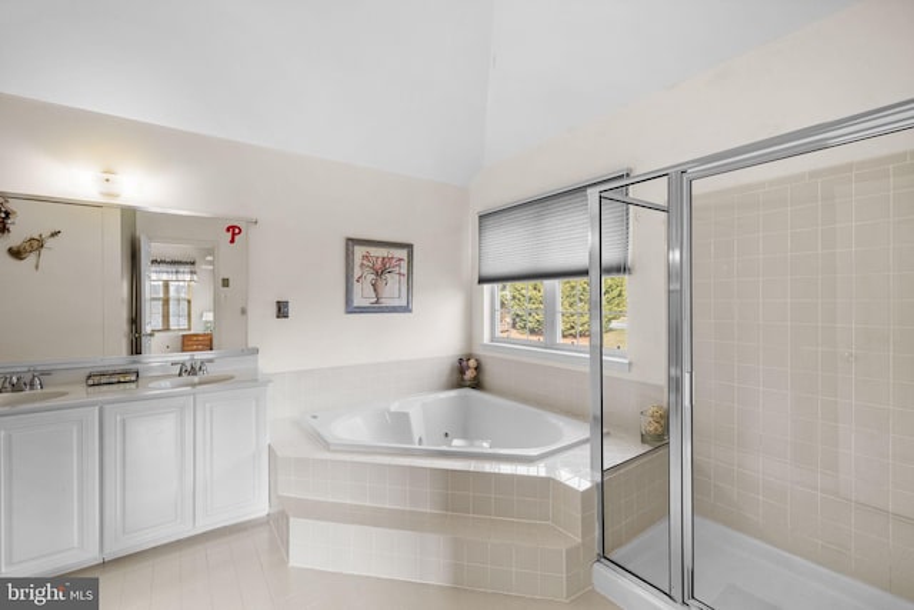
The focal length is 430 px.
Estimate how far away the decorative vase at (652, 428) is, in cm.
206.6
